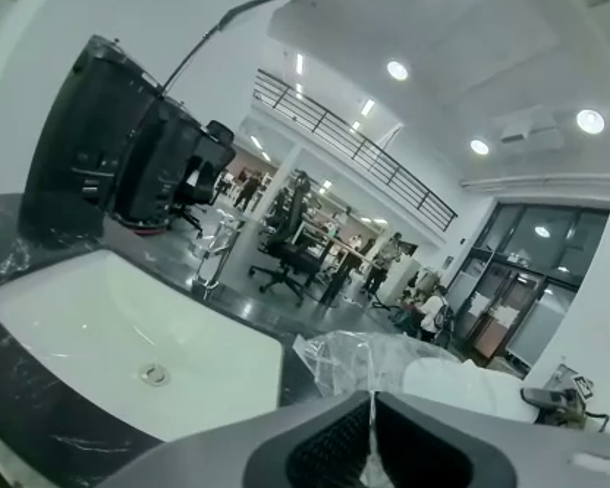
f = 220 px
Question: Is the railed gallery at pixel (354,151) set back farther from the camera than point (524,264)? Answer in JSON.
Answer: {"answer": true}

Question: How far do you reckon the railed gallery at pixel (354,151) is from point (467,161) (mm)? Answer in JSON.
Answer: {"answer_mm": 3582}

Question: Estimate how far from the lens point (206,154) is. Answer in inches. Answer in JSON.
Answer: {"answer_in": 86.3}

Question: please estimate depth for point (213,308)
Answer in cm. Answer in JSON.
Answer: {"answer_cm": 44.9}

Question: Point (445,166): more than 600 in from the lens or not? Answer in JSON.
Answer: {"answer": false}

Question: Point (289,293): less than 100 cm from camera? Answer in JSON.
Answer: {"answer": false}

